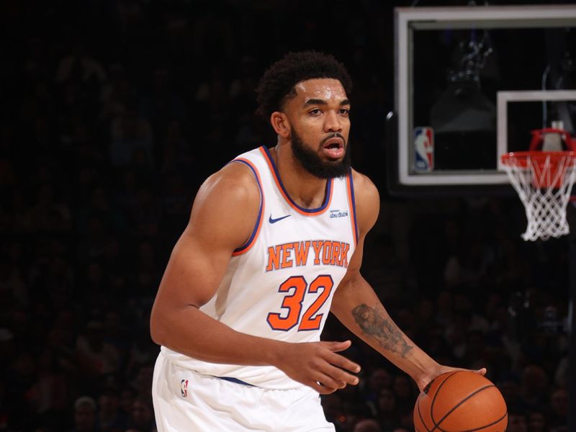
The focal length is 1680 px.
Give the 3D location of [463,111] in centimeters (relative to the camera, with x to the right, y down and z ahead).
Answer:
(109, -65, 1045)

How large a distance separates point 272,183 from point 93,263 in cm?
824

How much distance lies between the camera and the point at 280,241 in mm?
5668

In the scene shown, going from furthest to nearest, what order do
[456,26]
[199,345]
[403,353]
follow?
[456,26] → [403,353] → [199,345]

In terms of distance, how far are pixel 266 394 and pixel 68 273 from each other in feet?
27.1

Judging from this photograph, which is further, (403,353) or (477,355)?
(477,355)

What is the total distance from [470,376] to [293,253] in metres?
0.74

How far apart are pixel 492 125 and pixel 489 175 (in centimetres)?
57

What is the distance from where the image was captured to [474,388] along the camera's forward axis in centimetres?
568

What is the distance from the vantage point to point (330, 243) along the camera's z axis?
5.89 meters

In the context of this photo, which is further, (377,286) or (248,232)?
(377,286)

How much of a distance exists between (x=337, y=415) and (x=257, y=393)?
633 centimetres

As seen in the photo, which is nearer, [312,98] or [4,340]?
[312,98]

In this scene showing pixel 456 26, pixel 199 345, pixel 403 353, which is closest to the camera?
pixel 199 345

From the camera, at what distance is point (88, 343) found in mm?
12969

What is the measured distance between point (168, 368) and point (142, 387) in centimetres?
659

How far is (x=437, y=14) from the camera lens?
9672 millimetres

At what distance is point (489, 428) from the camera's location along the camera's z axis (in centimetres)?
564

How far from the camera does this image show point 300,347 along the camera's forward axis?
450 centimetres

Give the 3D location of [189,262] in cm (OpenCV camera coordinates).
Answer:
(-31, 14, 523)

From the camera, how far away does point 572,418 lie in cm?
1036

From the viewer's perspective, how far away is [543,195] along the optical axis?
10297 mm

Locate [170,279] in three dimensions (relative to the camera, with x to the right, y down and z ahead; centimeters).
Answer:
(-37, 20, 523)
